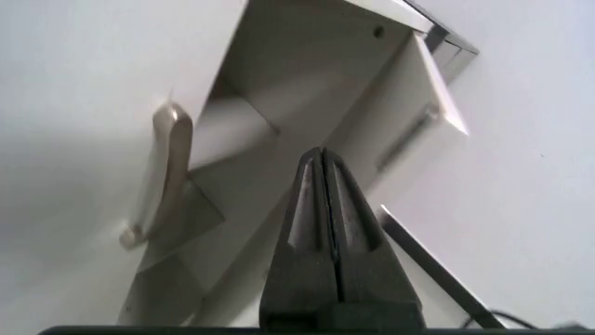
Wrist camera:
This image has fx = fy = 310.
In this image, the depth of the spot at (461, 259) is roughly 0.769 m.
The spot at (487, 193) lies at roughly 0.695 m from the camera.
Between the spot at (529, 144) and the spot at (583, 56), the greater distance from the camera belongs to the spot at (529, 144).
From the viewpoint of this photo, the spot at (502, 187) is 0.679 m away.
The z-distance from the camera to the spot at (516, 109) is 0.622 m.
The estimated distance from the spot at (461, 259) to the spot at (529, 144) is 0.321 m.
